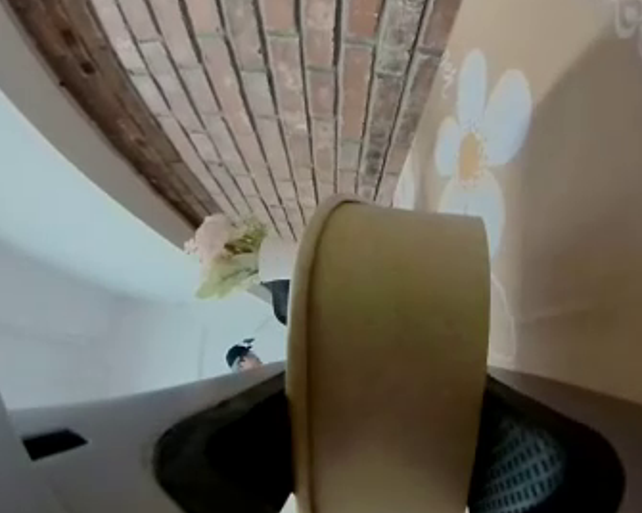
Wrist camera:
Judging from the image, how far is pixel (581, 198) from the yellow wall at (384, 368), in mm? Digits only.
106
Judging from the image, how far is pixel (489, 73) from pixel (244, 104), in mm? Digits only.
490
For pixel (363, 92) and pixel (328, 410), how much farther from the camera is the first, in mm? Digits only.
390
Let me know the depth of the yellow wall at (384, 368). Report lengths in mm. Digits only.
74
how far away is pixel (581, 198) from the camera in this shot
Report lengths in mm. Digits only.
88
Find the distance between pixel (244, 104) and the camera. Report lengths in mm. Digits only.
531
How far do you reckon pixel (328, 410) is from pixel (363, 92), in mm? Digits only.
518
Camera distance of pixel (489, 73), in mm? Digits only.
161
